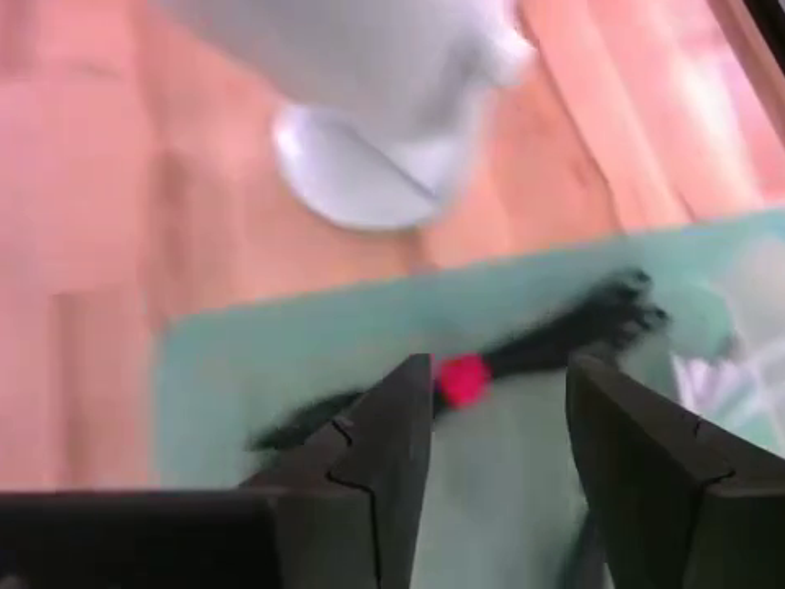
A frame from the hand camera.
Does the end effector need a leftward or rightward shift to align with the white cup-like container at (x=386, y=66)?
The answer is left.
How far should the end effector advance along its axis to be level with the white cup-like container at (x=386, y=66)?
That'd be 75 millimeters.
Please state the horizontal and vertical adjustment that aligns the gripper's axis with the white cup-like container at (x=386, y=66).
The gripper should go 32 millimeters left and 63 millimeters up.
